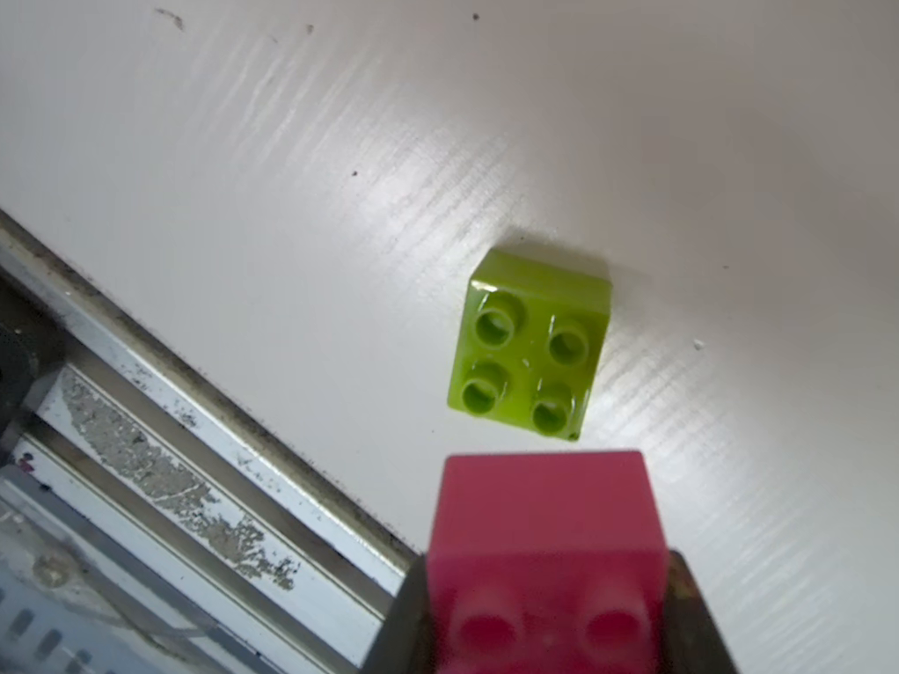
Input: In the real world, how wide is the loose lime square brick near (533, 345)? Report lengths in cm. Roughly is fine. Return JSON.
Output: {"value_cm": 3}
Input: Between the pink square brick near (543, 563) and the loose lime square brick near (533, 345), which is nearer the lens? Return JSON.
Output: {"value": "pink square brick"}
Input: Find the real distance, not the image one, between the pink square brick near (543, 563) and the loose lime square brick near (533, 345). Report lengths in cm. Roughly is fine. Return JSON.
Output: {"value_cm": 6}
